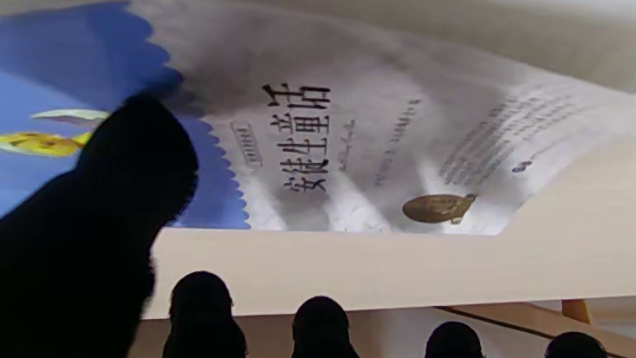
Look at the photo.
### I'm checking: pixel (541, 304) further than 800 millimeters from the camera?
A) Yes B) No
B

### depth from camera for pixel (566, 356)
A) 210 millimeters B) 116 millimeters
B

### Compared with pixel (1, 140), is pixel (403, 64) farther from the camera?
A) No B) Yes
A

